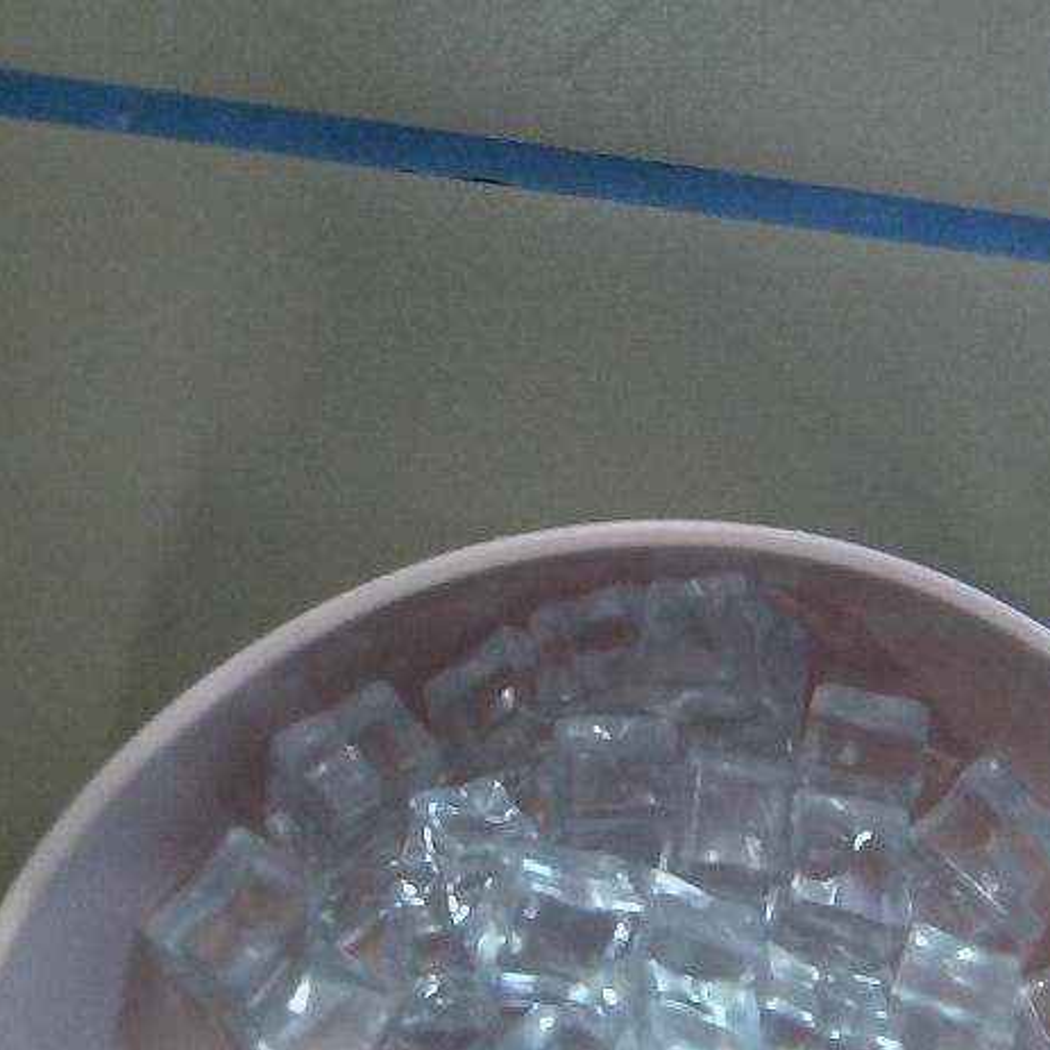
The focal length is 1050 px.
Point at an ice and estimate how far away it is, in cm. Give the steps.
Position in the image: (232, 928)
Opposite edges: (190, 882), (286, 961)
Size in pixels = sqrt((286 - 190)^2 + (961 - 882)^2) = 124 px
Actual size ≈ 2.2 cm
Depth = focal length * actual size / size in pixels = 1050 * 2.2 / 124 = 18.6 cm
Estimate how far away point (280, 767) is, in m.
0.186
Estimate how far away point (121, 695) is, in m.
0.231
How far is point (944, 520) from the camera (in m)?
0.249
